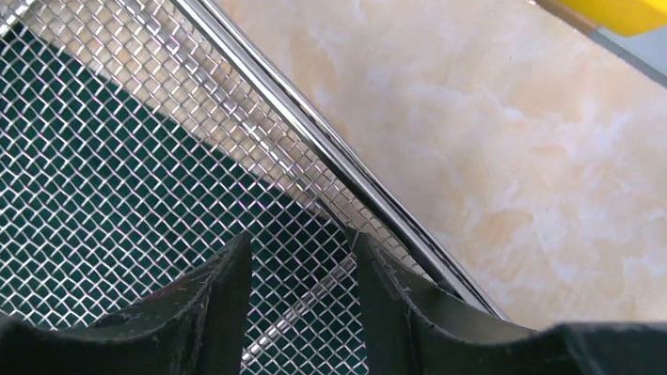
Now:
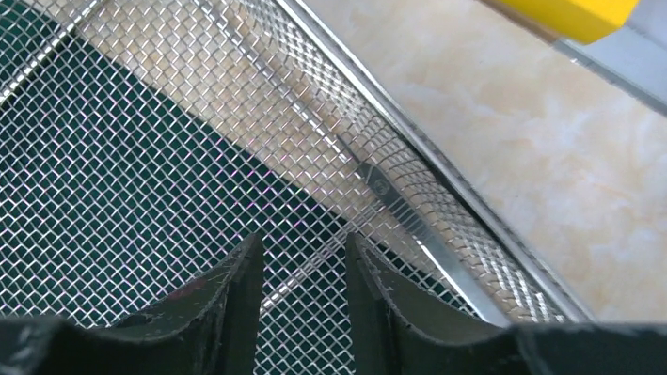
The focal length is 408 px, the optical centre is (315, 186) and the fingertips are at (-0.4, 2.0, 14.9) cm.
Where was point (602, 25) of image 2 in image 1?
[656, 18]
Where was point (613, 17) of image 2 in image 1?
out of view
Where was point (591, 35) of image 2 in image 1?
[638, 27]
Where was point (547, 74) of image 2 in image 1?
[584, 71]
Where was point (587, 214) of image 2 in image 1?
[621, 227]
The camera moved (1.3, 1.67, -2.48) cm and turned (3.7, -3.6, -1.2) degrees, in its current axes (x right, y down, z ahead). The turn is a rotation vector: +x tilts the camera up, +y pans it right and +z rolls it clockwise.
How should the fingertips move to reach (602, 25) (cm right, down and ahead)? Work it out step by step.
Match in image 1: (656, 18)
Lens distortion: small
Without the rotation = (656, 18) rotated by (-3.7, 3.6, 1.2) degrees = (696, 47)
Shift in x = 696 - 602 = 94 px
Pixels from centre = 696 - 315 = 381 px
Depth = (focal length * move right - pixels from centre * move ahead) / shift = (408 * 1.3 - 381 * (-2.48)) / 94 = (530.4 - (-944.88)) / 94 = 1475.28 / 94 = 15.7 cm
Right of the camera ≈ 11.2 cm
Down from the camera ≈ -6.3 cm
Offset = (right, down, depth) - fingertips = (11.2, -6.3, 15.7) - (-0.4, 2.0, 14.9) = (11.6, -8.3, 0.8) cm
Between the fingers? no
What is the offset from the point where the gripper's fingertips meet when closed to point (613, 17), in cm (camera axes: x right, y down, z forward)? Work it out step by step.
Match in image 1: out of view, so can't triangulate
Estimated depth ≈ 15.3 cm
Right of the camera ≈ 11.4 cm
Down from the camera ≈ -6.4 cm
Offset = (right, down, depth) - fingertips = (11.4, -6.4, 15.3) - (-0.4, 2.0, 14.9) = (11.8, -8.4, 0.4) cm
Between the fingers? no
